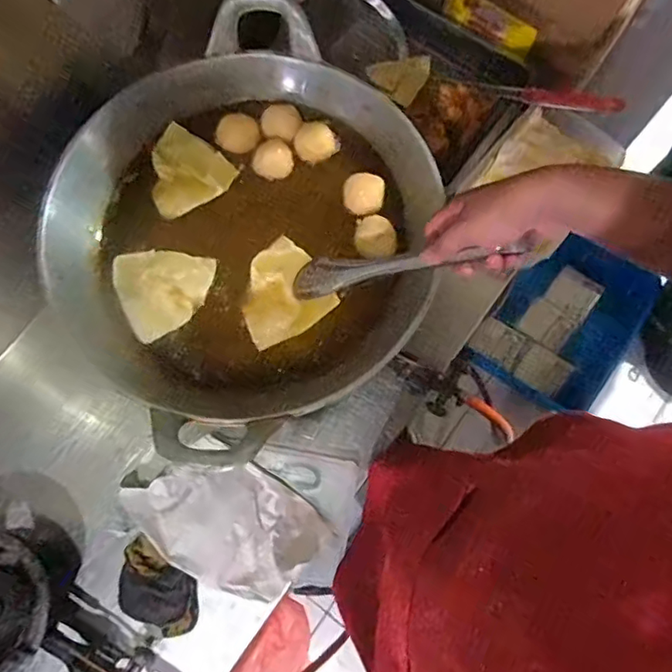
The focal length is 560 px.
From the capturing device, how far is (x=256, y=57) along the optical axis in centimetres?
69.3

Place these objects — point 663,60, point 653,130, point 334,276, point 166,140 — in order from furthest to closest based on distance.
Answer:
point 653,130 → point 663,60 → point 166,140 → point 334,276

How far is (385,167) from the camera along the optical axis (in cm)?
70.7

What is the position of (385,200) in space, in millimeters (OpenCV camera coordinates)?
(63, -174, 713)

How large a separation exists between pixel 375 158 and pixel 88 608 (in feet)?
2.363

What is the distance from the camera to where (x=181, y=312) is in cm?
66.1

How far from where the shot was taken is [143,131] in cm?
71.1

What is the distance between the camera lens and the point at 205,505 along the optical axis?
761mm

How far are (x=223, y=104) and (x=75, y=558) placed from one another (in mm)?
666

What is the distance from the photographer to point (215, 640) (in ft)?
2.511

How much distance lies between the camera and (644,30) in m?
1.086

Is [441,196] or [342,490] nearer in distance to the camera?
[441,196]

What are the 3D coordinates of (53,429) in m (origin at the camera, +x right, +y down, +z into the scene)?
(-0.435, 0.145, 0.858)

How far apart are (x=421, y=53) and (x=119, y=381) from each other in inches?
30.31

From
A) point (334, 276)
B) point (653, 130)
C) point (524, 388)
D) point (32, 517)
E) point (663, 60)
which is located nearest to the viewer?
point (334, 276)

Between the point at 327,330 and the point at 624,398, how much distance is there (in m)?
1.203

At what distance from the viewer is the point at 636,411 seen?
152.2cm

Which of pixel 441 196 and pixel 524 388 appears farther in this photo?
pixel 524 388

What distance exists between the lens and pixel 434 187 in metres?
0.658

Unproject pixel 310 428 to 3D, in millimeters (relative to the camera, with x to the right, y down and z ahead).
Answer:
(-37, 136, 820)

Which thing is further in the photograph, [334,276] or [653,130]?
[653,130]

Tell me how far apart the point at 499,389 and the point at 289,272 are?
94.5 cm

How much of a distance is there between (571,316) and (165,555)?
1.219 metres
